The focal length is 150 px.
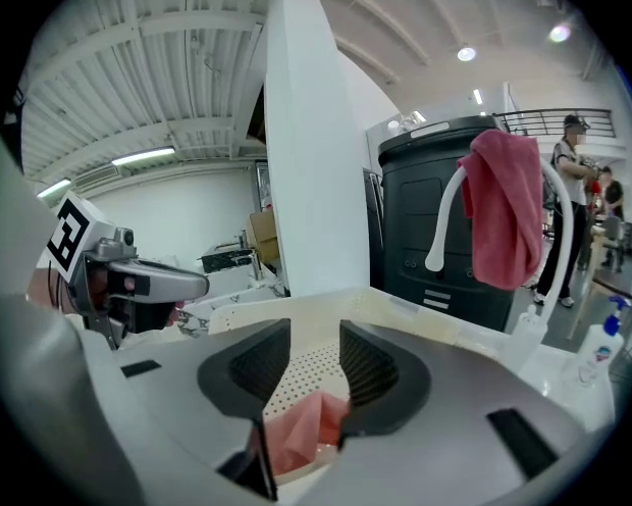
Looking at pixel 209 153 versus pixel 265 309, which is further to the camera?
pixel 209 153

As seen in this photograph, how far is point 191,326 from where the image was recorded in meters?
0.46

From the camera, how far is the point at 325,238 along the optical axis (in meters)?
0.42

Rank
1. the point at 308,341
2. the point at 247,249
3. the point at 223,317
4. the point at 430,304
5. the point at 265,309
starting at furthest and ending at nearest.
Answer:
1. the point at 247,249
2. the point at 430,304
3. the point at 308,341
4. the point at 265,309
5. the point at 223,317

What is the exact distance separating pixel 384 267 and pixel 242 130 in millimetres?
2849

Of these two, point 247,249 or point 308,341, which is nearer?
point 308,341

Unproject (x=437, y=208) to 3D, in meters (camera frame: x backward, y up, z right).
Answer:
(-0.423, 0.145, 0.407)

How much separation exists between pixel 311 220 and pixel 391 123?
192.3 cm

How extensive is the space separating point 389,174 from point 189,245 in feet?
13.05

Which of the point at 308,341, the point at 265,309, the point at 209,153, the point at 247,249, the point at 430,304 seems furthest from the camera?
the point at 209,153

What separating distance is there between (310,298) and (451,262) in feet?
1.58

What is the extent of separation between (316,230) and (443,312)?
21.82 inches

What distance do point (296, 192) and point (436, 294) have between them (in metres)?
0.60

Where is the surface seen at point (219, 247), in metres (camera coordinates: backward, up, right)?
(-1.777, 0.065, -1.230)

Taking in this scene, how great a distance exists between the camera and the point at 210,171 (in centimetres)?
288.9

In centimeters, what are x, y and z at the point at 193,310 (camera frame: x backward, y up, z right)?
(-46.1, -21.5, -45.0)

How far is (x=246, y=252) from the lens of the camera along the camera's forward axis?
141.7 centimetres

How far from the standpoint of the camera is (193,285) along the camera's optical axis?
5.41 inches

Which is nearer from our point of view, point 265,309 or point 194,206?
point 265,309

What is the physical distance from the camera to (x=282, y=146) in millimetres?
404

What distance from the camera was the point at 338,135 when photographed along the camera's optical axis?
0.39 metres

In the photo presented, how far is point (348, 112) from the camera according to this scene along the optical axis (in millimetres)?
399

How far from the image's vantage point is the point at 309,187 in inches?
14.77
